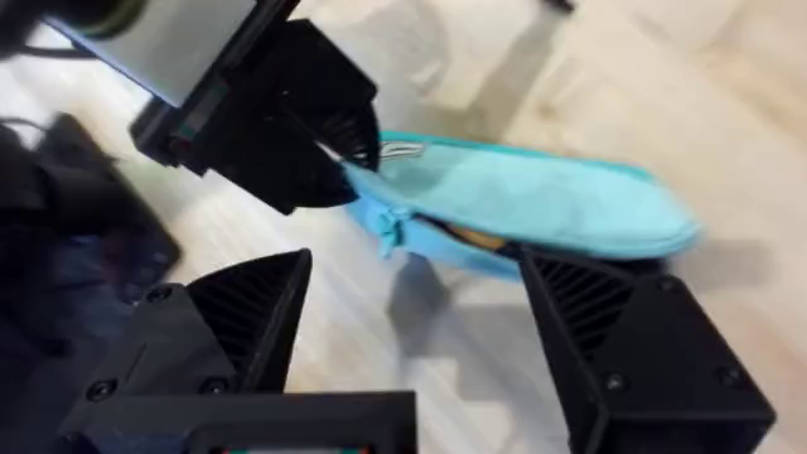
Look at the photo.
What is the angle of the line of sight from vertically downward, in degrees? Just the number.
16

